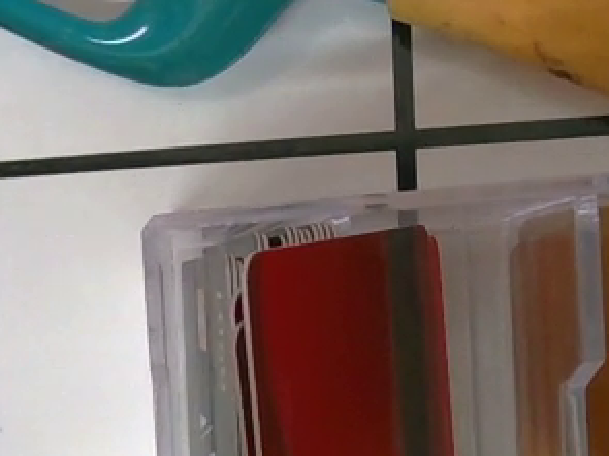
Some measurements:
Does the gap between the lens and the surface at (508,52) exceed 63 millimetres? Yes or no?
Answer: Yes.
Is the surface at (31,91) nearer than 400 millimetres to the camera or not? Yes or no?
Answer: Yes.
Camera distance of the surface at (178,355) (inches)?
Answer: 6.9 inches.
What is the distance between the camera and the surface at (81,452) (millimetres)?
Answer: 180 millimetres.
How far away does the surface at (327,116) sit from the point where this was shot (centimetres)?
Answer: 17.1 centimetres.
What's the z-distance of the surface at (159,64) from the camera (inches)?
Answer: 6.8 inches.
